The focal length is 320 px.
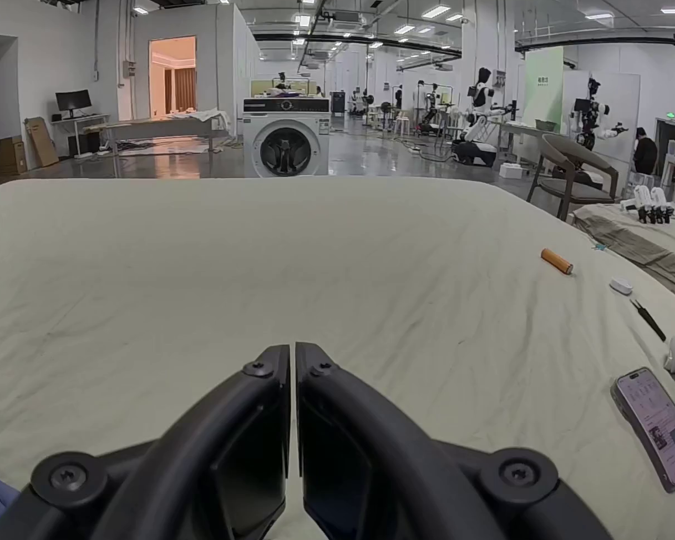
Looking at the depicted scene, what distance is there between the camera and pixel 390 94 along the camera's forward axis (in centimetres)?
725.5

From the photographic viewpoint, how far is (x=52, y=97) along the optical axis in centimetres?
348.1

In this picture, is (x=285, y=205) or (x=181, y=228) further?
(x=285, y=205)

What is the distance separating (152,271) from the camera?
43.9 cm

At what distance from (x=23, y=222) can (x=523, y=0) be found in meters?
11.82

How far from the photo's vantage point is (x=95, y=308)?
0.34 metres

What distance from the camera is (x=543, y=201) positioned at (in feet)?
10.89

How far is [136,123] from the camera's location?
1598mm

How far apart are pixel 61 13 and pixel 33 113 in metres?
2.20

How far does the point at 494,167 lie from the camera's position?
4.61 m

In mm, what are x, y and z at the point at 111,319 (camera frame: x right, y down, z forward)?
(-282, 76, 333)

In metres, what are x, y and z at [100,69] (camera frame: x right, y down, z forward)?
(-4.831, -3.922, 4.235)

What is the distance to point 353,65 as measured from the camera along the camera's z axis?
6883mm

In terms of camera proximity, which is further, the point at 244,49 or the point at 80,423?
the point at 244,49

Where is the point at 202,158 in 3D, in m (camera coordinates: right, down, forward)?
(-2.215, -1.785, 4.594)

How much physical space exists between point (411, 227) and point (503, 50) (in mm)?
7590

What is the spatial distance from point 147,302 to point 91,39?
293.38 inches

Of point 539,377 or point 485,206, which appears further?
point 485,206

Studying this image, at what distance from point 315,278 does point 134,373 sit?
28.0cm

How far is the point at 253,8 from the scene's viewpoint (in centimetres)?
629.3

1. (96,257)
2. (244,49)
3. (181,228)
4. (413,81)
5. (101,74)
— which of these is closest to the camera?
(96,257)

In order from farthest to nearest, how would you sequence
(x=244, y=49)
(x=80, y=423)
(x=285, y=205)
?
1. (x=244, y=49)
2. (x=285, y=205)
3. (x=80, y=423)

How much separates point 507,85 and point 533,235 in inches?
289.91
